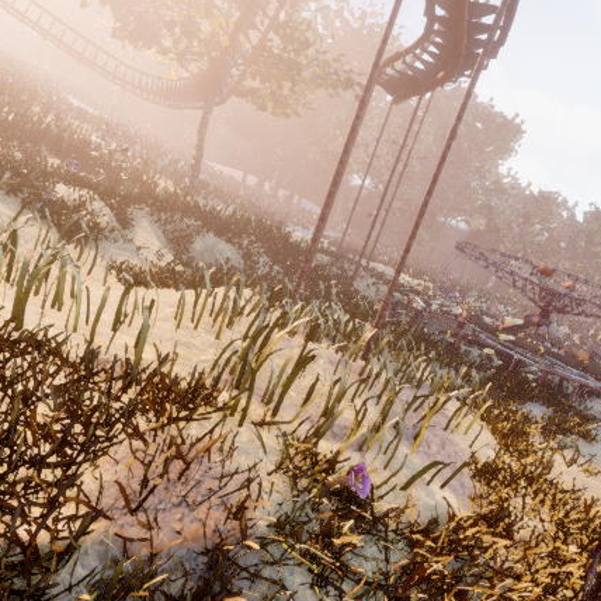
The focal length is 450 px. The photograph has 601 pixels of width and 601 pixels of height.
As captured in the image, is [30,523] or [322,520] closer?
[30,523]

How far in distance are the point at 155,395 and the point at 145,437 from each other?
51cm

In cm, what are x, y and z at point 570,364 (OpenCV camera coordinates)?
(1089, 258, 1758)

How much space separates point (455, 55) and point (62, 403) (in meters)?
13.1

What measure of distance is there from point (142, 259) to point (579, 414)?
13.8 meters

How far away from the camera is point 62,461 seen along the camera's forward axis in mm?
3390

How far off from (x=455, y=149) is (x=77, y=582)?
261 ft

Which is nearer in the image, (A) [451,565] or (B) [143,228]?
(A) [451,565]

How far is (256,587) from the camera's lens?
3395mm

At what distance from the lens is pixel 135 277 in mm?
11912

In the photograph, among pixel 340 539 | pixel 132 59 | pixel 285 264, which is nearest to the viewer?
pixel 340 539

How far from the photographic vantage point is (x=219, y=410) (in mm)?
4583

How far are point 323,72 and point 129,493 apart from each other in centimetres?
3110

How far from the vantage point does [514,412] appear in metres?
11.0

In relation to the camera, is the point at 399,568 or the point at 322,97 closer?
the point at 399,568

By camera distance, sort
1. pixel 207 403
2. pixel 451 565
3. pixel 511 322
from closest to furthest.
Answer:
1. pixel 207 403
2. pixel 451 565
3. pixel 511 322

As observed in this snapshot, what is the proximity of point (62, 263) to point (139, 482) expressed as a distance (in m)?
5.06

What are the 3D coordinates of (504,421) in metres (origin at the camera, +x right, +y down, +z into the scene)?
(4.97, 2.95, 10.65)

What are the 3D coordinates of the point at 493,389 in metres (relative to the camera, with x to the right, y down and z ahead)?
(5.45, 2.52, 12.38)

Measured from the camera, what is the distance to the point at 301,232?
1720 inches

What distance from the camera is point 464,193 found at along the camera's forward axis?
7254cm

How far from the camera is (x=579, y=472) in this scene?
30.1ft

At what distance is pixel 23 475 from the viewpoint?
3.49m
